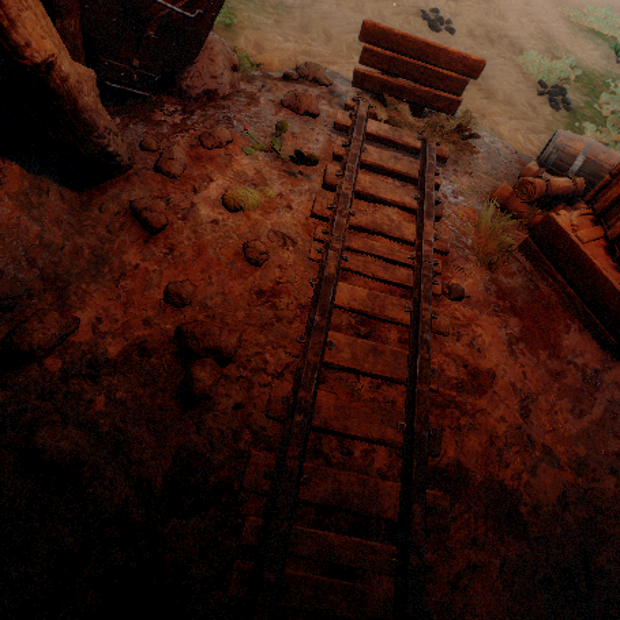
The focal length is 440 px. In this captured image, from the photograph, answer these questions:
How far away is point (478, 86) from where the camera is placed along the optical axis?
5.93 metres

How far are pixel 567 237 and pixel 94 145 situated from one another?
345 cm

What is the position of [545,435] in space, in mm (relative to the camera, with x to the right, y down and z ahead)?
(1584, 824, 2931)

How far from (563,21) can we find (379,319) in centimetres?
910

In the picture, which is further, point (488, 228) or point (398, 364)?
point (488, 228)

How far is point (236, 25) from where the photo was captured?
504 centimetres

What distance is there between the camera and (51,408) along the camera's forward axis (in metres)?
2.37

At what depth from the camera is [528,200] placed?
12.4ft

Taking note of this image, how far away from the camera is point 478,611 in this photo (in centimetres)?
239

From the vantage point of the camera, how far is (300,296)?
3017mm

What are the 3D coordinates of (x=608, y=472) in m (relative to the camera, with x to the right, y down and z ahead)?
(1.96, 1.05, 2.87)

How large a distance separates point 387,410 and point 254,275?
49.3 inches

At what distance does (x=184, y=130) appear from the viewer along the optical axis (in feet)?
12.0

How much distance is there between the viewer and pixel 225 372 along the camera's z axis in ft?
8.77

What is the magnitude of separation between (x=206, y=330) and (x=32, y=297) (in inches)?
38.1

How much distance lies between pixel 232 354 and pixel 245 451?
1.76 ft

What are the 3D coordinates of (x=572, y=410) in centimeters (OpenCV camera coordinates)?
(185, 69, 304)

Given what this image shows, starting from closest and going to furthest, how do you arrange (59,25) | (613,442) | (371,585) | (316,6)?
(371,585), (59,25), (613,442), (316,6)

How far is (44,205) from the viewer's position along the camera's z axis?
265 centimetres

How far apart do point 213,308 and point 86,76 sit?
155 cm

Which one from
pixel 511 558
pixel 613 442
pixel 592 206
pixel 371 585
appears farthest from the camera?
pixel 592 206

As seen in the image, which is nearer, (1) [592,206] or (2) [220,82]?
(1) [592,206]
